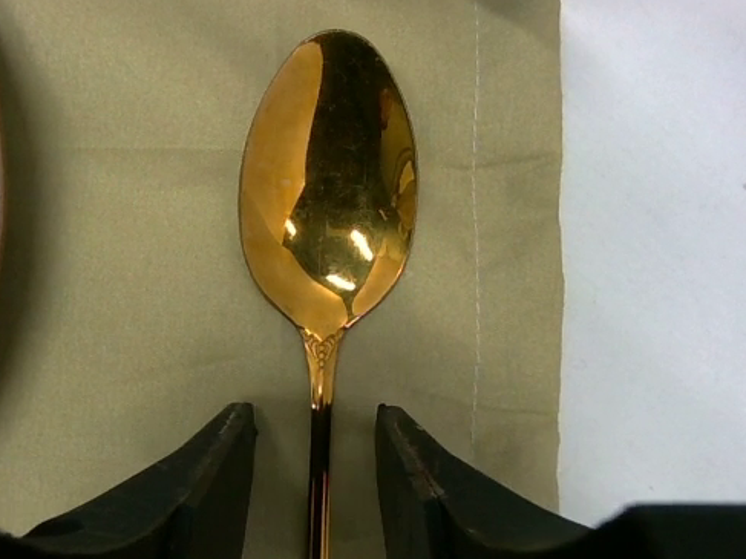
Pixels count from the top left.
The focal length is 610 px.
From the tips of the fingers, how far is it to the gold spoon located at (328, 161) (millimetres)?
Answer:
61 millimetres
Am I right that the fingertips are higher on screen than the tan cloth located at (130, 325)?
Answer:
no
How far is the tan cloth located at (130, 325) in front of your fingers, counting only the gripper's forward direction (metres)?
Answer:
0.015 metres
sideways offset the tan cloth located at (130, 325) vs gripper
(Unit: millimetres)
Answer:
44 millimetres left
